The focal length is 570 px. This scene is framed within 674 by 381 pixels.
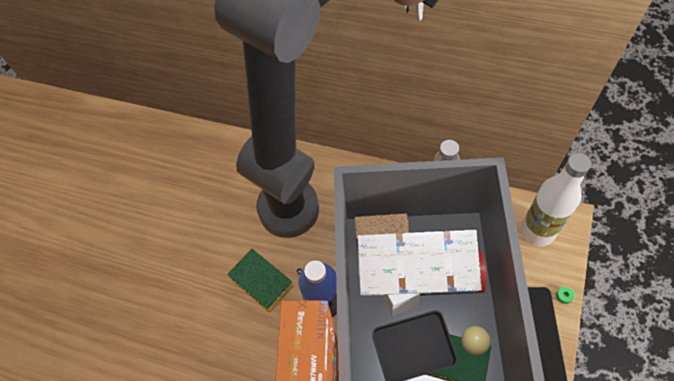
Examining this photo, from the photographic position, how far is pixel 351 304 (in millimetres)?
957

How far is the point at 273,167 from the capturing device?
2.816 feet

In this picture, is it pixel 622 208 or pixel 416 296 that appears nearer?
pixel 416 296

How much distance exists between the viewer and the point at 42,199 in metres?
1.094

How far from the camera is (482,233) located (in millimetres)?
996

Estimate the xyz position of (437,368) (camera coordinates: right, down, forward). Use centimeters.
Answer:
(15.3, 27.1, 86.9)

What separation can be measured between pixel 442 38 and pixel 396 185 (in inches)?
18.09

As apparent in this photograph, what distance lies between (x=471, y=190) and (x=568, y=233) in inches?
7.83

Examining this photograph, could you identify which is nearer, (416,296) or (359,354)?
(416,296)

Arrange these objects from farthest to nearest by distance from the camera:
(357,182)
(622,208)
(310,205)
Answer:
(622,208), (310,205), (357,182)

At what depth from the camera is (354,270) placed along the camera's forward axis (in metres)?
0.985

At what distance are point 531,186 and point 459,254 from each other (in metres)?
0.897

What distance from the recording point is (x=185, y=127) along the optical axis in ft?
3.784

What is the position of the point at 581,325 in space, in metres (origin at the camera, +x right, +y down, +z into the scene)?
(0.705, 0.389, 1.659)

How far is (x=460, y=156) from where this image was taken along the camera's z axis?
1602 millimetres

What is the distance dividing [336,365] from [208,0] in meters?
0.922

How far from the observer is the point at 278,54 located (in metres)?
0.658
